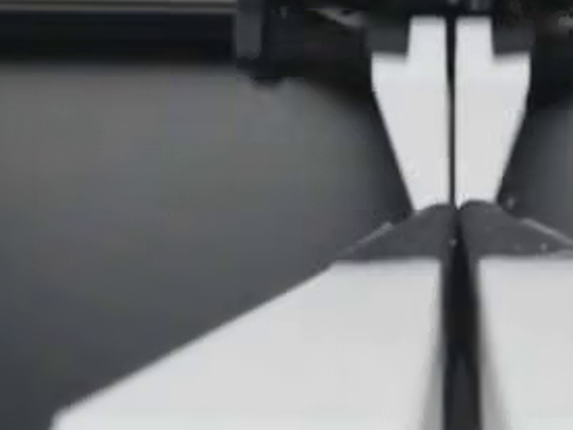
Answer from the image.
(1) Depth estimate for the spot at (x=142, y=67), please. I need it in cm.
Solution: 75.9 cm
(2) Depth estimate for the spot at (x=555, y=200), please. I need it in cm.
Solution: 62.3 cm
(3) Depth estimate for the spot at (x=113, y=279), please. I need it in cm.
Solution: 59.8 cm
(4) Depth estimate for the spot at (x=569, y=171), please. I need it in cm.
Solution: 64.3 cm
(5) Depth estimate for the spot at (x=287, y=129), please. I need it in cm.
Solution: 69.2 cm
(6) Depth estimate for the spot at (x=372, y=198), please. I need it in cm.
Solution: 63.5 cm
